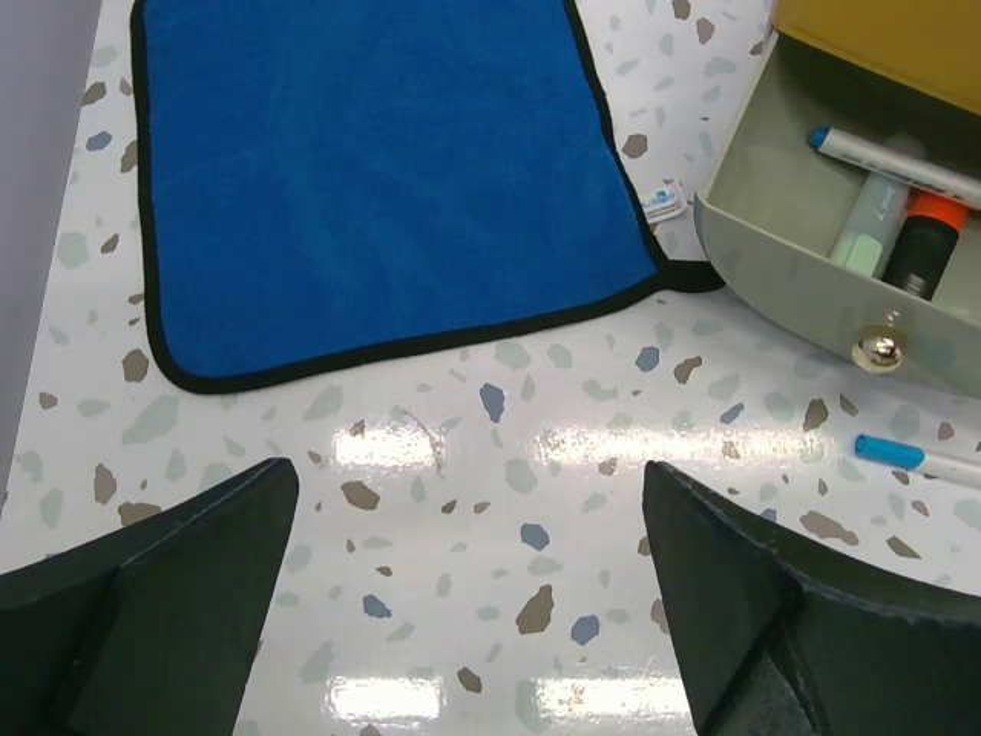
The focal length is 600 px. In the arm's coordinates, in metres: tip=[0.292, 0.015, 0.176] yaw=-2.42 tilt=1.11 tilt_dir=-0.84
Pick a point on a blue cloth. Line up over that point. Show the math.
Blue cloth: at (379, 177)
Where the gripper would land: (483, 506)
Offset right in the picture ≈ -0.062 m
Offset up in the picture ≈ 0.189 m
Picture right, in the arm's axes = (cos(yaw), sin(yaw)) = (cos(-2.42), sin(-2.42)) = (-0.751, -0.661)
Picture up, in the arm's axes = (-sin(yaw), cos(yaw)) = (0.661, -0.751)
Move = offset right × picture right + offset up × picture up = -0.062 × (-0.751, -0.661) + 0.189 × (0.661, -0.751) = (0.171, -0.101) m
Target = tip + move = (0.292, 0.015) + (0.171, -0.101) = (0.463, -0.086) m
Distance to move = √(0.171² + (-0.101)²) = 0.199 m
Lined up before the move (within 0.02 m)? 0.199 ≥ 0.02, so no
